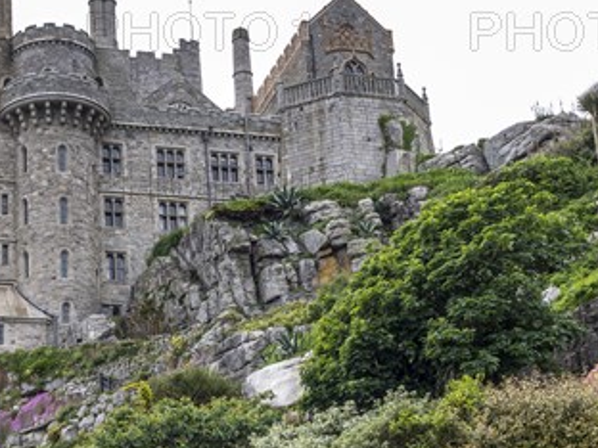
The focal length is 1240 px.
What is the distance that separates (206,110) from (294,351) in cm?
2621

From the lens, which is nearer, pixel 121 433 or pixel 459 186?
pixel 121 433

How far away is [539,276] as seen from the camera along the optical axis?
27.7 meters

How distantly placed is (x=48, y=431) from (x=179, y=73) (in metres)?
26.9

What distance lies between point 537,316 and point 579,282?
3724 millimetres

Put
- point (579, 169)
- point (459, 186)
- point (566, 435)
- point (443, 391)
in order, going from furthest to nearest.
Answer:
point (459, 186) → point (579, 169) → point (443, 391) → point (566, 435)

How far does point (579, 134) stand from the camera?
5127cm

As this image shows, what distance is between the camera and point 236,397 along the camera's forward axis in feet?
121

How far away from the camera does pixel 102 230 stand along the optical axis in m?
60.0

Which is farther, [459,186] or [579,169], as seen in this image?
[459,186]

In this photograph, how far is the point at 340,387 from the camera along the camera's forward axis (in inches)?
1078

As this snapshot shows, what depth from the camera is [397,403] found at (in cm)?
2130

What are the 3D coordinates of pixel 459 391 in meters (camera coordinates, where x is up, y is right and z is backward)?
(-2.84, 2.71, -20.94)

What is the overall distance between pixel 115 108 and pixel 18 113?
216 inches

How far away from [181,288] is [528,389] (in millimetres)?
37584

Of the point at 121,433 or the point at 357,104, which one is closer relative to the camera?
the point at 121,433

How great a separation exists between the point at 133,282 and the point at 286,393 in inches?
1017

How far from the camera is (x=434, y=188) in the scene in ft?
186

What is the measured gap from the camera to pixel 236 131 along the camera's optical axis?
64.2m

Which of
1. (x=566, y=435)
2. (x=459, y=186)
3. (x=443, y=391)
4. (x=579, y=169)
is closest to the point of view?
(x=566, y=435)

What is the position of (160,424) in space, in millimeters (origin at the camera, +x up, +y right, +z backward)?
(-4461, -3097, -27381)

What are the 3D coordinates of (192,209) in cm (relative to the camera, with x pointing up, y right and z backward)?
(72, -535, -6233)

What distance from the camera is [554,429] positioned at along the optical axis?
731 inches
